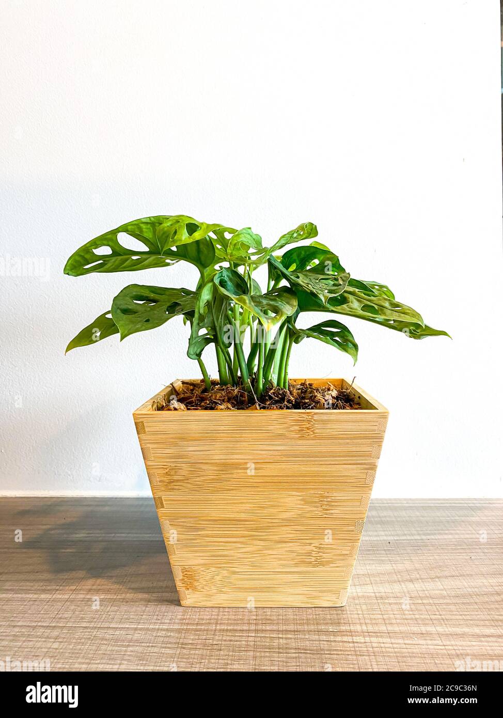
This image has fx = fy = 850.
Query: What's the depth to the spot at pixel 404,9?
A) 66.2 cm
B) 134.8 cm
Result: A
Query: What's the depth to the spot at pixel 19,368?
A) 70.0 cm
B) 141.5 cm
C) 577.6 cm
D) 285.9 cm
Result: A
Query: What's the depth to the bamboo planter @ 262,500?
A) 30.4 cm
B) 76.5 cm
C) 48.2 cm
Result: C
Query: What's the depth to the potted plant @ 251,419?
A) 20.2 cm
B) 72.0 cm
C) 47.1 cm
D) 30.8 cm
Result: C
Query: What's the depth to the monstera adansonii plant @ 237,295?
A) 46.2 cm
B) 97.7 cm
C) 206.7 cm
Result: A
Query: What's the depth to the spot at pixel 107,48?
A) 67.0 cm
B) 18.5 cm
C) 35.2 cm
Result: A
